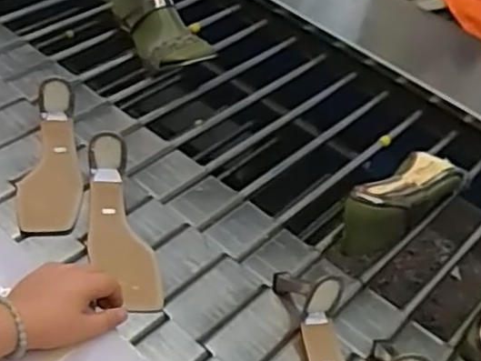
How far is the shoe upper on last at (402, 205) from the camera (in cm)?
86.6
